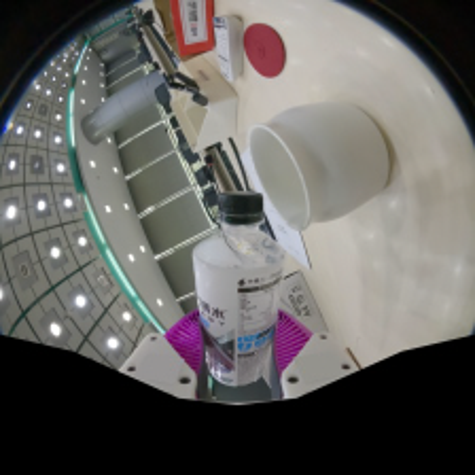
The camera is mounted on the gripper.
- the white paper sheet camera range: 437 millimetres
